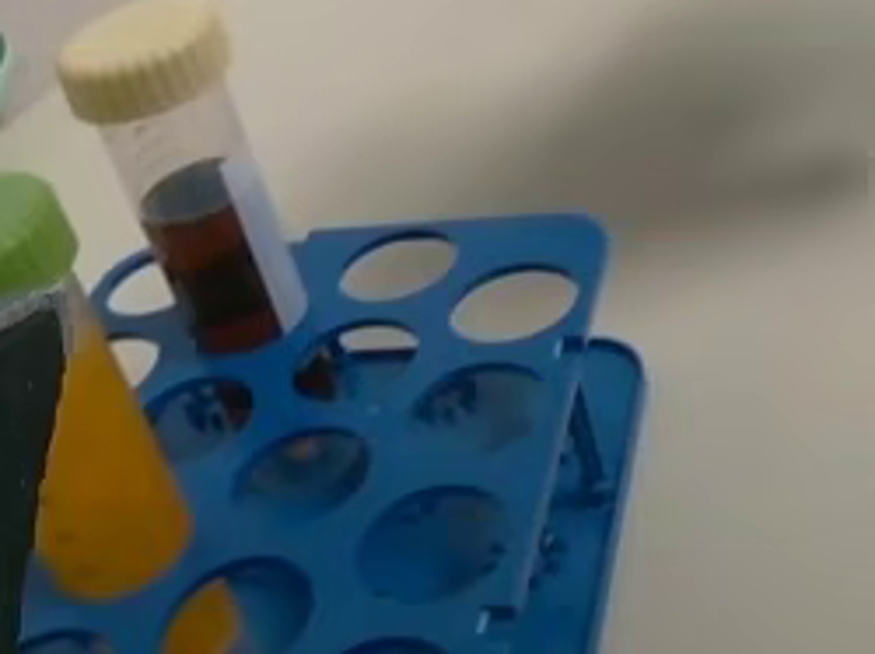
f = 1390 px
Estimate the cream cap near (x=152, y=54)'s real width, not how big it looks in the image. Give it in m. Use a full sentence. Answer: The cream cap near (x=152, y=54) measures 0.033 m across.
